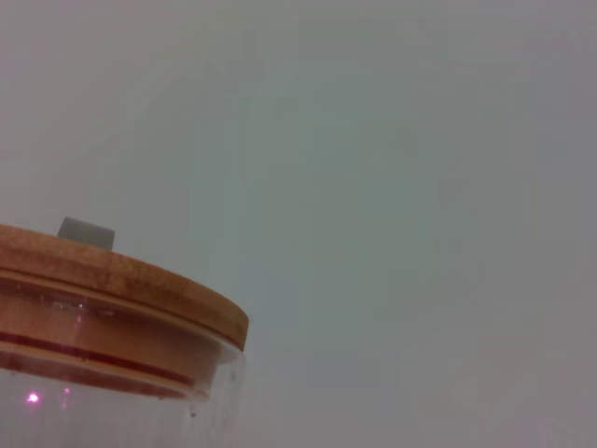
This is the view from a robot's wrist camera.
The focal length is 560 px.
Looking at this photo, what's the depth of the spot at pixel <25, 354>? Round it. 17 cm or so.
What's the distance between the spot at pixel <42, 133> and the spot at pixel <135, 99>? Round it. Around 7 cm.
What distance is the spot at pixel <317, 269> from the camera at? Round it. 38 cm, roughly.
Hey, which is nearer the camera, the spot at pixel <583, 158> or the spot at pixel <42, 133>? the spot at pixel <583, 158>
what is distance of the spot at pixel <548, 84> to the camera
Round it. 39 cm.
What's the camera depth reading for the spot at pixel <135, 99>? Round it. Somewhere near 44 cm.
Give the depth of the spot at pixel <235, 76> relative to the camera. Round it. Somewhere near 44 cm.
